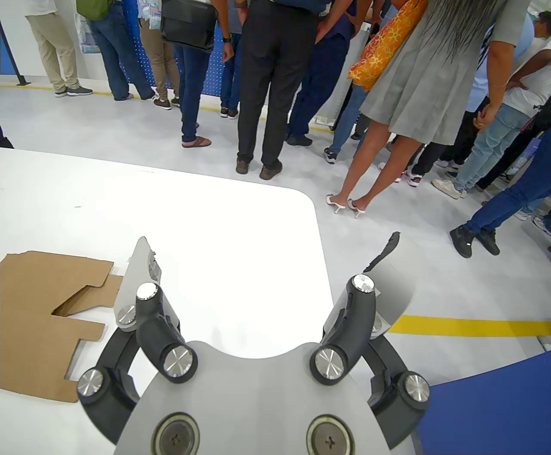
- Tell me the distance from the viewpoint to the grey floor at pixel column 430, row 259.
- Judging by eye, the grey floor at pixel column 430, row 259 is 139.1 cm from the camera.
- Which lies at a shorter distance from the camera: the tabletop at pixel column 215, row 224 or pixel column 236, row 103?
- Comparing the tabletop at pixel column 215, row 224 and pixel column 236, row 103, the smaller distance from the camera belongs to the tabletop at pixel column 215, row 224.
- Camera-to-pixel column 328, row 245 range?
- Pixel column 328, row 245 has a depth from the camera of 132.3 cm.
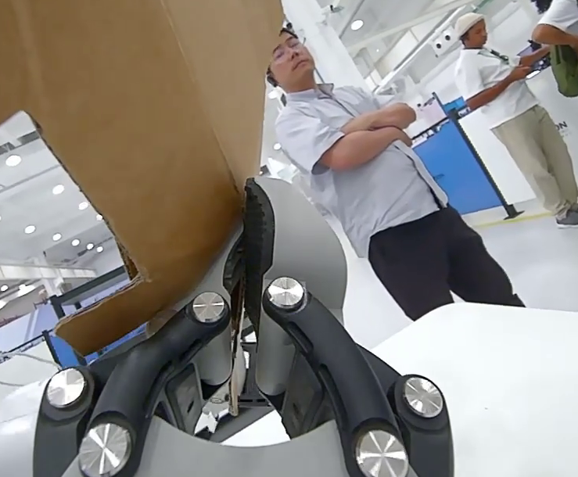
- Tell me the distance from the viewpoint to the carton at pixel column 35, row 54.
- Judging by eye, the carton at pixel column 35, row 54 is 6.1 cm from the camera.
- Which lies at a shorter distance from the camera: pixel column 135, row 367 or pixel column 464, row 73?
- Comparing pixel column 135, row 367 and pixel column 464, row 73, the smaller distance from the camera belongs to pixel column 135, row 367.
- Camera-to-pixel column 186, row 73 range?
- Pixel column 186, row 73 has a depth from the camera of 8.8 cm.
